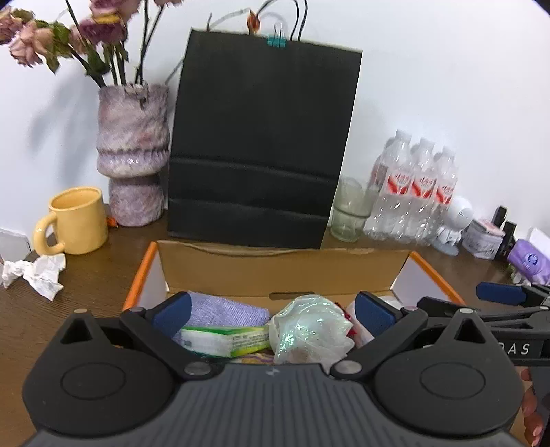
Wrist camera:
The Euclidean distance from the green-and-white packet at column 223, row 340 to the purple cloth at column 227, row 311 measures 0.095m.
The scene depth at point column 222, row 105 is 0.325m.
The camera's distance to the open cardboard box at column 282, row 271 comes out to 0.294m.
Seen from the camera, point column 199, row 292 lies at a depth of 0.291m.
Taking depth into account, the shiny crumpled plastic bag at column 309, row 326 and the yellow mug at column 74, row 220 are 0.337m apart.
